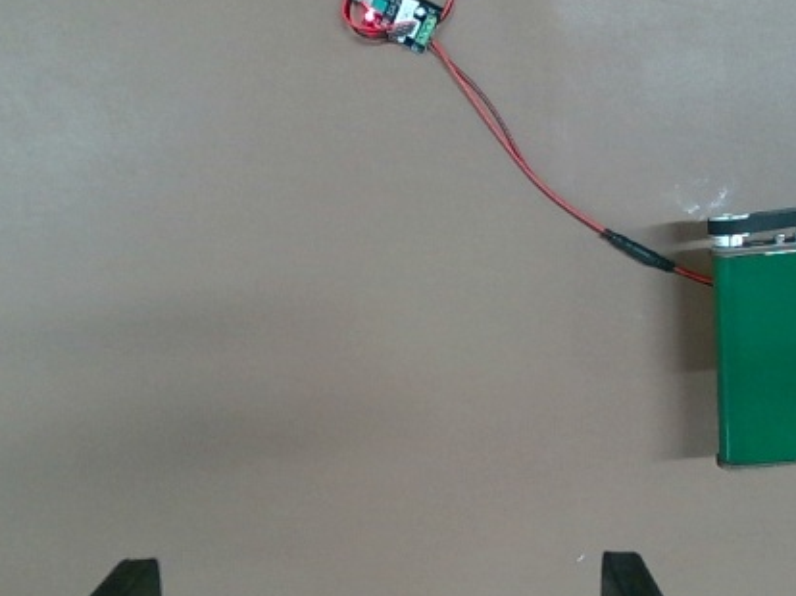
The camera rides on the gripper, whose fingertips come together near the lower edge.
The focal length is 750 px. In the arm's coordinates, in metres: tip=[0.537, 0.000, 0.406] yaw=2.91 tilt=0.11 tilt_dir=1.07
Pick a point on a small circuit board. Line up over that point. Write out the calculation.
Small circuit board: at (408, 14)
Where the gripper would land: (434, 270)
Offset right in the image ≈ -0.014 m
Offset up in the image ≈ 0.186 m
Image right, in the arm's axes = (cos(yaw), sin(yaw)) = (cos(2.91), sin(2.91)) = (-0.973, 0.230)
Image up, in the arm's axes = (-sin(yaw), cos(yaw)) = (-0.230, -0.973)
Move = offset right × image right + offset up × image up = -0.014 × (-0.973, 0.230) + 0.186 × (-0.230, -0.973) = (-0.029, -0.184) m
Target = tip + move = (0.537, 0.000) + (-0.029, -0.184) = (0.508, -0.184) m
Distance to move = √((-0.029)² + (-0.184)²) = 0.186 m
Already lined up (within 0.02 m)? 0.186 ≥ 0.02, so no
